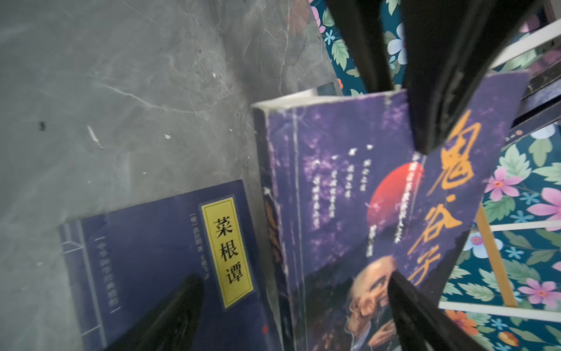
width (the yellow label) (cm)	3.1
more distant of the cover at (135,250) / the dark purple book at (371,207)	cover
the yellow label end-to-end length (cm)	9.4
